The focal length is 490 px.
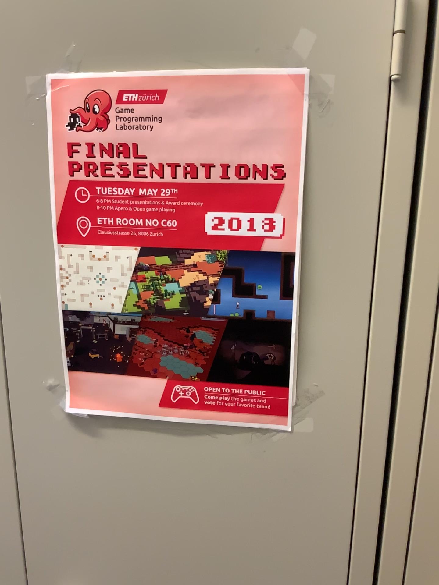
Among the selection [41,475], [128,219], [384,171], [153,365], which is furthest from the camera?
[41,475]

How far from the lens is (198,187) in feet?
1.84

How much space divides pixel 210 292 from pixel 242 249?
65 mm

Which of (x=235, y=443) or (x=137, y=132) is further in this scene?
(x=235, y=443)

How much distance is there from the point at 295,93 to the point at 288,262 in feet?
0.61

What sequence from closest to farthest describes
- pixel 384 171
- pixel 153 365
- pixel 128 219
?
pixel 384 171 → pixel 128 219 → pixel 153 365

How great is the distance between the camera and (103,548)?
2.32ft

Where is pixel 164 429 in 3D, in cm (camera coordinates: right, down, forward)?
(-7, 19, 64)

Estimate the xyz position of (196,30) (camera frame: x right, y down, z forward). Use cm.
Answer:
(-2, -28, 53)

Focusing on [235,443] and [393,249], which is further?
[235,443]

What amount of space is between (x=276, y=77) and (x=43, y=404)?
511 millimetres

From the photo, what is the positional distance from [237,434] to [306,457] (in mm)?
91

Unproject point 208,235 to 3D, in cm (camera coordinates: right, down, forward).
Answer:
(-1, -6, 57)

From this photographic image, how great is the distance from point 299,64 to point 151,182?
21 cm

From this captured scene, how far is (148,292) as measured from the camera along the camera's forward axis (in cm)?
60

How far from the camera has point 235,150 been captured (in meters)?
0.55

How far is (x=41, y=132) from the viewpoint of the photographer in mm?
583

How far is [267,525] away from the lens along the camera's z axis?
65cm

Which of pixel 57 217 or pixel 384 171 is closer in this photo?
pixel 384 171

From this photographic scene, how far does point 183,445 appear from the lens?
0.64m

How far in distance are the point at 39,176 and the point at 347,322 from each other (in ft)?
1.35

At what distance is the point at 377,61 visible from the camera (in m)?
0.51

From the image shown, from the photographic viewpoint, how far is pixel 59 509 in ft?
2.31
